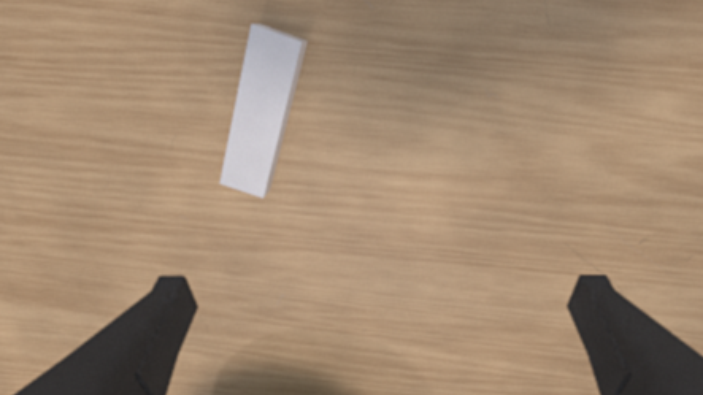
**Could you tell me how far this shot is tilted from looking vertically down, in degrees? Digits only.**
24

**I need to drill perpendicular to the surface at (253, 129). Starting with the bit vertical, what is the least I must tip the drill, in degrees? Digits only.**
0

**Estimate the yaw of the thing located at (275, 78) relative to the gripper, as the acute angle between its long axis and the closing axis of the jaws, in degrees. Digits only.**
71

